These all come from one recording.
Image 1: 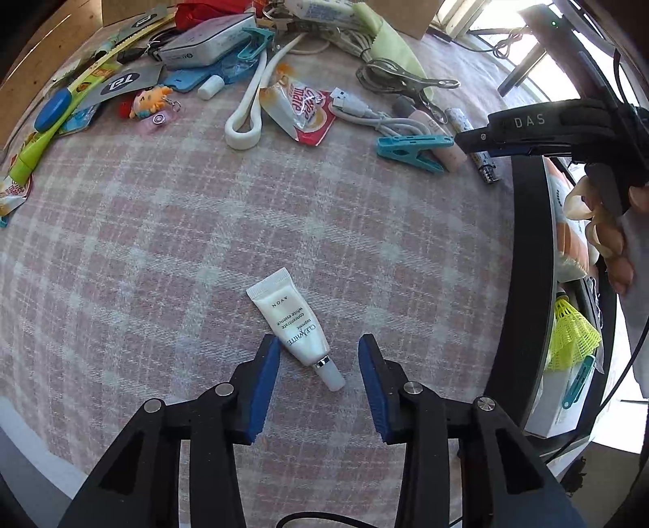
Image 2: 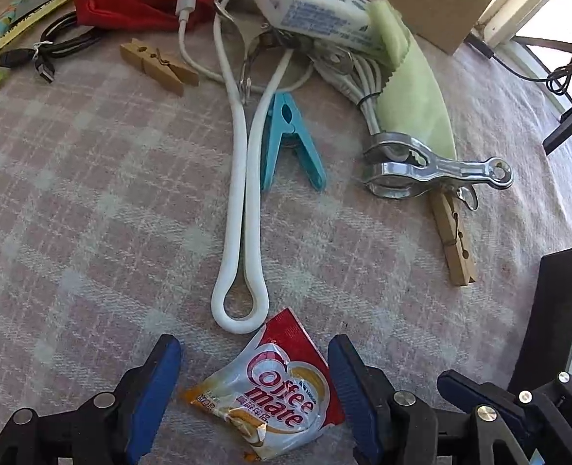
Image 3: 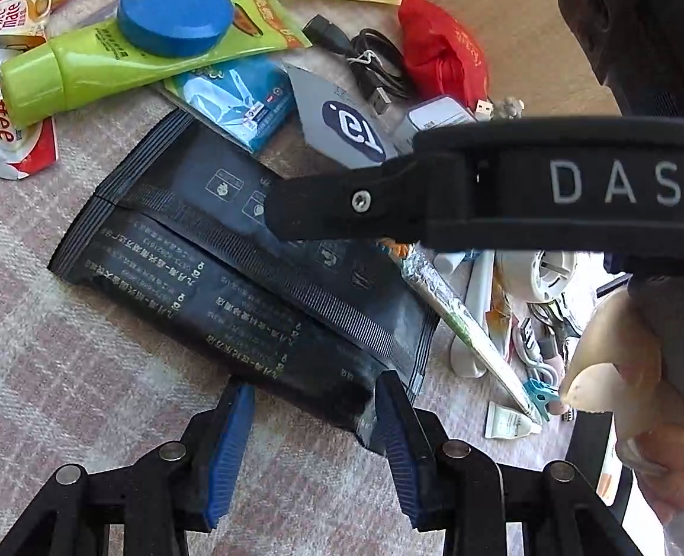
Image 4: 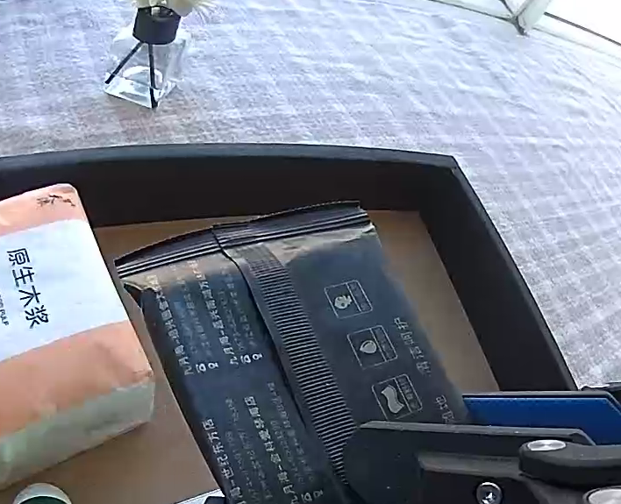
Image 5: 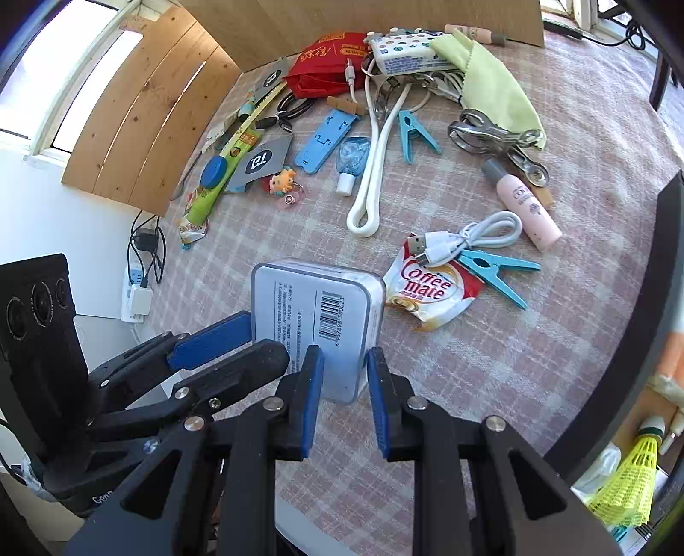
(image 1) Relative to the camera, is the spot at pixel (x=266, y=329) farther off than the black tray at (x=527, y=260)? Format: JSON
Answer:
{"result": false}
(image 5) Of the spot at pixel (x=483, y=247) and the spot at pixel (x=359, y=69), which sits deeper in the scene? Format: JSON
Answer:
{"result": "spot at pixel (x=359, y=69)"}
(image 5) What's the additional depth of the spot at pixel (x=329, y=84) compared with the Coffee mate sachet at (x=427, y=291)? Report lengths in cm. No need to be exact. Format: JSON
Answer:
{"result_cm": 6}
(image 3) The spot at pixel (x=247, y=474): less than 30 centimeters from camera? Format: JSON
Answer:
{"result": true}
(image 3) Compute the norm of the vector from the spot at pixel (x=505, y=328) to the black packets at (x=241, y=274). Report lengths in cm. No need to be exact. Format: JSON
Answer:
{"result_cm": 16}
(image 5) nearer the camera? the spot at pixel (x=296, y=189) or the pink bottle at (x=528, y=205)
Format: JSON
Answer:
{"result": "pink bottle at (x=528, y=205)"}
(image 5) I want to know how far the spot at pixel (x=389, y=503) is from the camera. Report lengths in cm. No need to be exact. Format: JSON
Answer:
{"result_cm": 16}
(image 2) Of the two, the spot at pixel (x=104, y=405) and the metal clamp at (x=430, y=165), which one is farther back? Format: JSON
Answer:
{"result": "metal clamp at (x=430, y=165)"}
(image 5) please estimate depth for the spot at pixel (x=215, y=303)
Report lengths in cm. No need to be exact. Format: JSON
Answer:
{"result_cm": 29}
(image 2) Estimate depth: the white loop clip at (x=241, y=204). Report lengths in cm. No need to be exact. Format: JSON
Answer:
{"result_cm": 12}
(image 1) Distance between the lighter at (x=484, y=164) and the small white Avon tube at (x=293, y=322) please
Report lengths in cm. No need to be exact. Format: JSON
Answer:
{"result_cm": 20}
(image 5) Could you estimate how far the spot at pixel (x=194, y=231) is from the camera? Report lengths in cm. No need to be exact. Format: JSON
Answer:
{"result_cm": 33}
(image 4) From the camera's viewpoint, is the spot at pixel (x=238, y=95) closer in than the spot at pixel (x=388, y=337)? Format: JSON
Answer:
{"result": false}
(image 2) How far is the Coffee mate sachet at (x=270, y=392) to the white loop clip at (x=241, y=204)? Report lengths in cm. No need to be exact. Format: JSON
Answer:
{"result_cm": 8}
